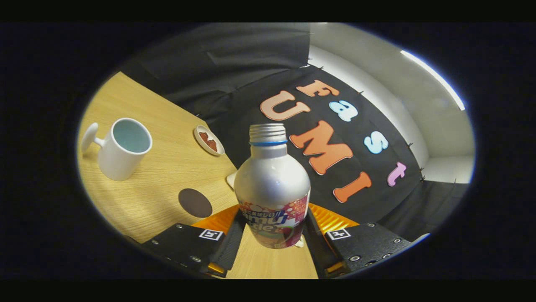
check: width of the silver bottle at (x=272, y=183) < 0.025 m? No
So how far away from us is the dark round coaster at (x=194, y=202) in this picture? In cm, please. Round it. 29 cm
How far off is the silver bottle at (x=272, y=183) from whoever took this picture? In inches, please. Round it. 4 in
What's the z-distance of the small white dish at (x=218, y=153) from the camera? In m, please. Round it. 0.58 m
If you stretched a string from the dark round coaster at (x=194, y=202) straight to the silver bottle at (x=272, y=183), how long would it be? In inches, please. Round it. 12 in
